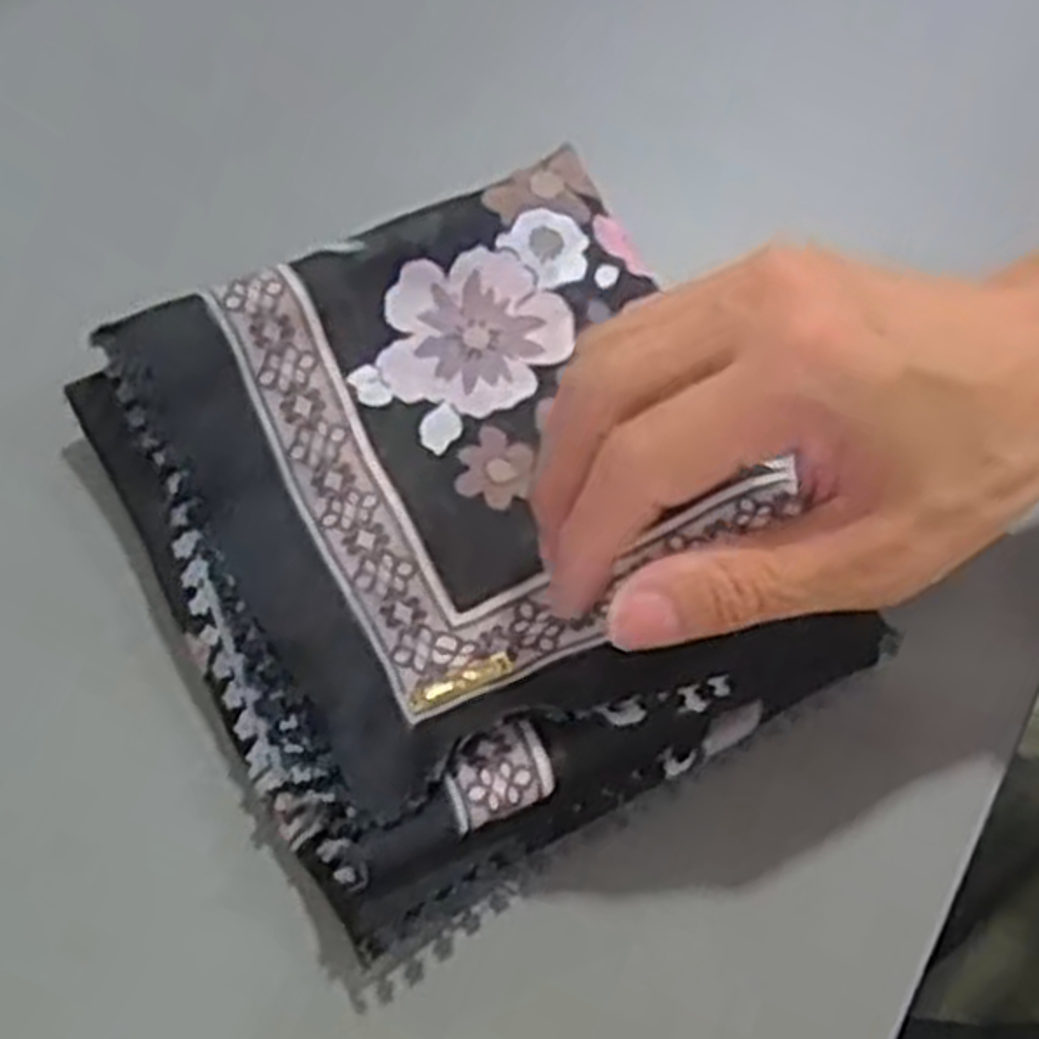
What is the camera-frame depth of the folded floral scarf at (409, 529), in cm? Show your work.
Edges: (103, 323), (474, 916)
Physical size across the line of sight ≈ 20.7 cm
Size in the image = √((474 − 103)² + (916 − 323)²) = 699 px
Focal length ≈ 1260 px
Distance = focal length × physical size / size in the image = 1260 × 20.7 / 699 = 37.3 cm
